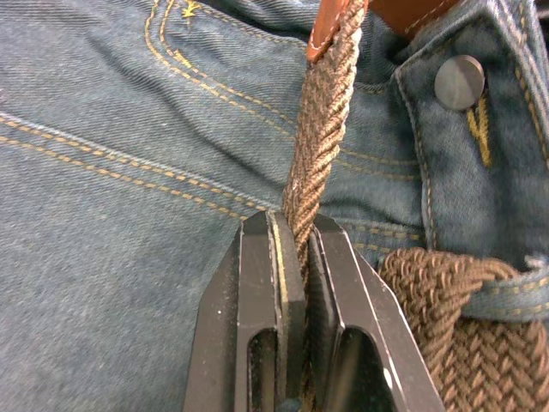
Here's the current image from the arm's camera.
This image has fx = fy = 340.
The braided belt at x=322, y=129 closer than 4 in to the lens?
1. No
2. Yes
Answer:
2
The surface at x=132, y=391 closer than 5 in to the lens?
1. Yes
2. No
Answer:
1
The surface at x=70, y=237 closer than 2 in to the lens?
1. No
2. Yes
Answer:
1
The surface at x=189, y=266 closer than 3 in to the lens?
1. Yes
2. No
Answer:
2
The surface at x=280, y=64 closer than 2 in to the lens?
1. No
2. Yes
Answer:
1
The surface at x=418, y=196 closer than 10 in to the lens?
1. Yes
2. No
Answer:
1
